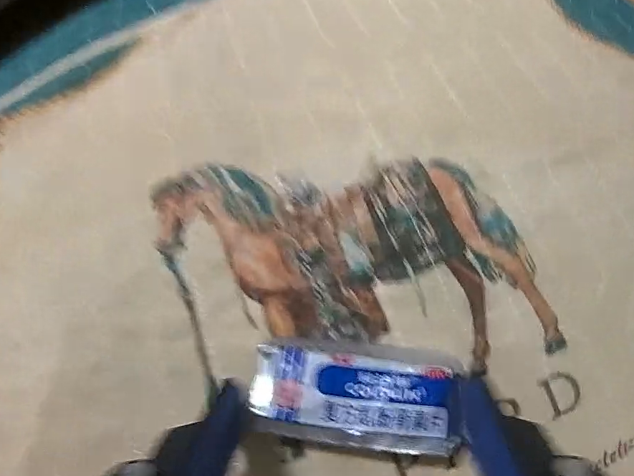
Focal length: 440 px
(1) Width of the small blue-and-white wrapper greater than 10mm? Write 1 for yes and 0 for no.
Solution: 1
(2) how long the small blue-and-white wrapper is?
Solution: About 54mm.
